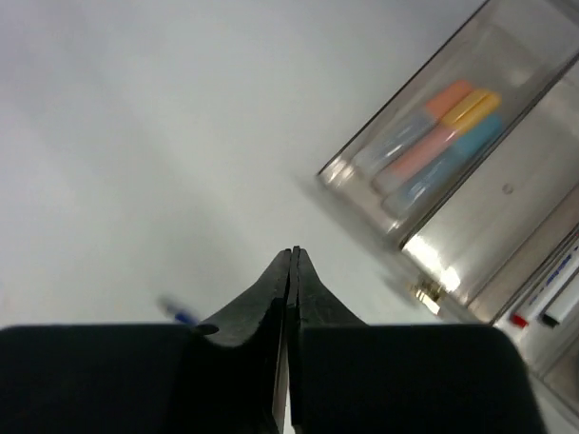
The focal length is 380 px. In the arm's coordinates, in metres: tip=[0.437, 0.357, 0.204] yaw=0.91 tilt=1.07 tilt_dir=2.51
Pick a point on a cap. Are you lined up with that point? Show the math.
Cap: at (438, 106)
Going straight down, the gripper lands at: (315, 270)
Error right in the image ≈ 0.107 m
Error up in the image ≈ 0.133 m
Image right, in the arm's axes = (cos(yaw), sin(yaw)) = (cos(0.91), sin(0.91)) = (0.614, 0.790)
Image up, in the arm's axes = (-sin(yaw), cos(yaw)) = (-0.790, 0.614)
Move = error right × image right + error up × image up = 0.107 × (0.614, 0.790) + 0.133 × (-0.790, 0.614) = (-0.039, 0.166) m
New position = tip + move = (0.437, 0.357) + (-0.039, 0.166) = (0.398, 0.523) m
Length of the move = √((-0.039)² + 0.166²) = 0.171 m
Lined up (within 0.02 m)? 0.171 ≥ 0.02, so no
